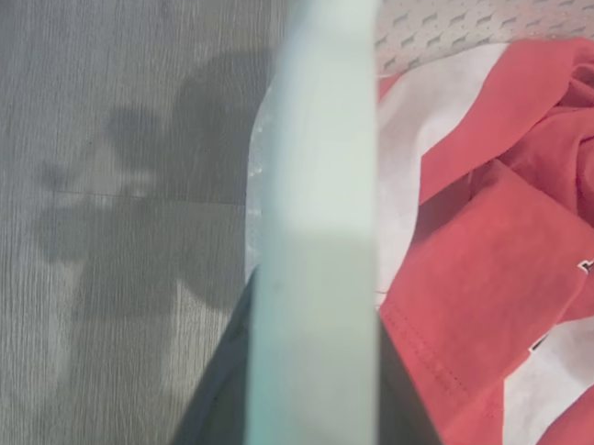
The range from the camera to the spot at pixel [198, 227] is 43.6 centimeters.
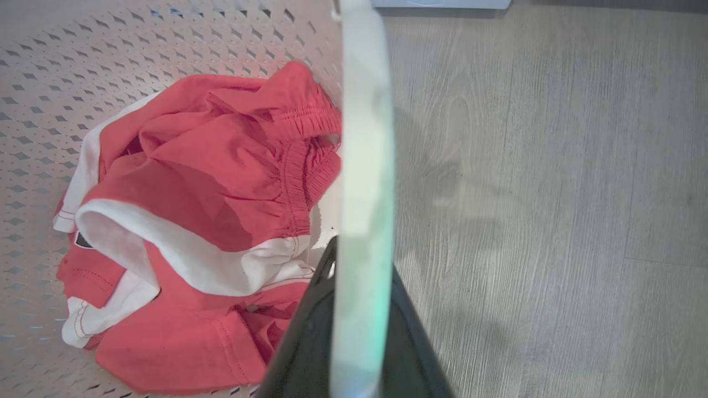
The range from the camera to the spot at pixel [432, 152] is 41.5 centimeters.
